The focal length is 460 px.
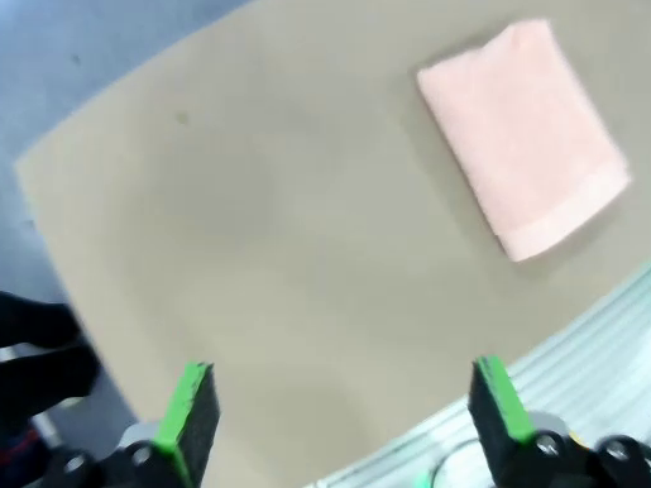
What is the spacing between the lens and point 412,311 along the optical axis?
0.562m

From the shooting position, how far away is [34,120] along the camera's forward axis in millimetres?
1421

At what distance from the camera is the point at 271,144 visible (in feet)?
1.832

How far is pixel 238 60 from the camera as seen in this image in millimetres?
558

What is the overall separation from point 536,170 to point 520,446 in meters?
0.477

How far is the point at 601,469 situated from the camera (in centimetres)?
8.2

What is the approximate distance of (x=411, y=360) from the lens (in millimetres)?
561

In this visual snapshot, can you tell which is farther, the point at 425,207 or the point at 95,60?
the point at 95,60

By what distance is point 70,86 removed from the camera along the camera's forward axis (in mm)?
1422

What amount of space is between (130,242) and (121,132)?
0.146 metres

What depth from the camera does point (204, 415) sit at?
0.410 ft

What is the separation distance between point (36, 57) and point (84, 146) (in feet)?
4.287

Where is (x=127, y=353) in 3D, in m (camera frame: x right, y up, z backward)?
(-0.261, -0.143, -0.553)

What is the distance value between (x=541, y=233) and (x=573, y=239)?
0.104 meters

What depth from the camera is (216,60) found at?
0.557 m

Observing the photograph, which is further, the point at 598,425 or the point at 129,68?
the point at 129,68

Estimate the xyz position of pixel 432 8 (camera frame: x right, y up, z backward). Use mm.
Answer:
(145, 325, -562)

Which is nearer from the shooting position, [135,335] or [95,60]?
[135,335]

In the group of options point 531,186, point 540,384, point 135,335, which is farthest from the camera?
point 540,384

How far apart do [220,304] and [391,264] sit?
0.217 meters

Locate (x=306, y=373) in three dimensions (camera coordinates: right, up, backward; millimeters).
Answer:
(-24, -162, -559)

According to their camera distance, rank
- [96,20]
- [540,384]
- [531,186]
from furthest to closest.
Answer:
[96,20] > [540,384] > [531,186]

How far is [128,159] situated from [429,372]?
0.475 m
